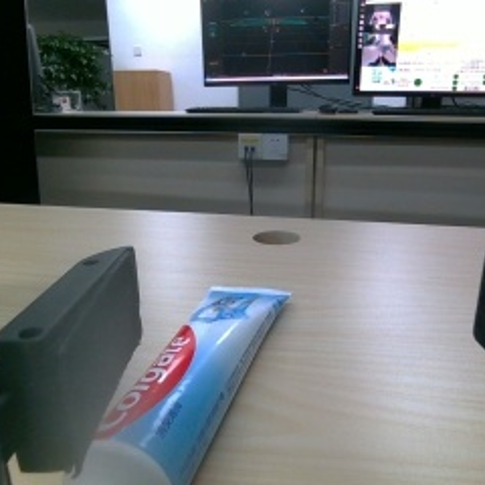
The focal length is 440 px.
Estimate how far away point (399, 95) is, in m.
1.674
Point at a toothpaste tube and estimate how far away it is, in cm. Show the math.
Position in the image: (190, 368)
Edge pixels: (148, 371), (223, 415)
Size in the image = sqrt((223 - 148)^2 + (415 - 371)^2) = 87 px
Actual size: about 3.5 cm
Distance = focal length * actual size / size in the image = 440 * 3.5 / 87 = 17.7 cm
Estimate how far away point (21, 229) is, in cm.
48.7
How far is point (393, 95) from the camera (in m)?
1.681
